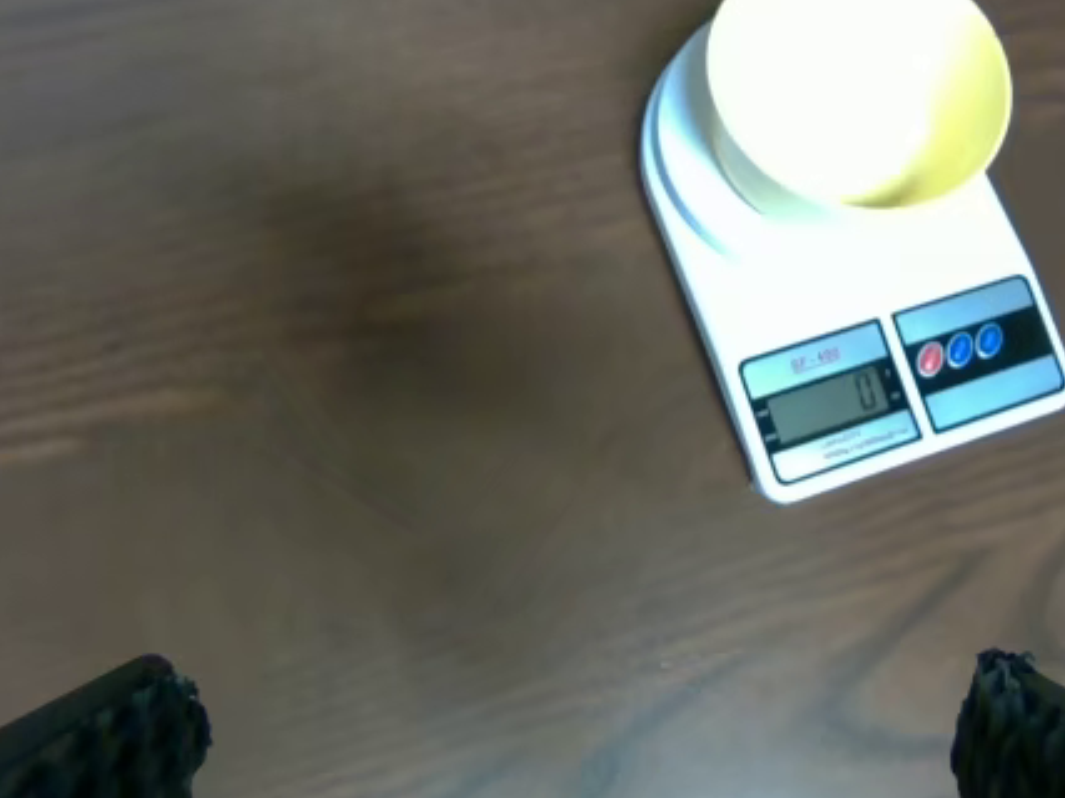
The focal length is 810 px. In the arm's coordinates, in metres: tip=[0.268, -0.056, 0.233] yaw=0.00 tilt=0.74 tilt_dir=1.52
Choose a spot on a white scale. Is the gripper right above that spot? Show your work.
White scale: pixel (884, 345)
Spot straight below the gripper: (552, 676)
Offset right in the picture ≈ 0.139 m
Offset up in the picture ≈ 0.139 m
Picture right, in the arm's axes = (cos(yaw), sin(yaw)) = (cos(0.00), sin(0.00)) = (1.000, 0.000)
Picture up, in the arm's axes = (-sin(yaw), cos(yaw)) = (0.000, 1.000)
Move = offset right × picture right + offset up × picture up = 0.139 × (1.000, 0.000) + 0.139 × (0.000, 1.000) = (0.139, 0.139) m
Goal = tip + move = (0.268, -0.056) + (0.139, 0.139) = (0.407, 0.083) m
Length of the move = √(0.139² + 0.139²) = 0.197 m
Lined up (within 0.02 m)? 0.197 ≥ 0.02, so no
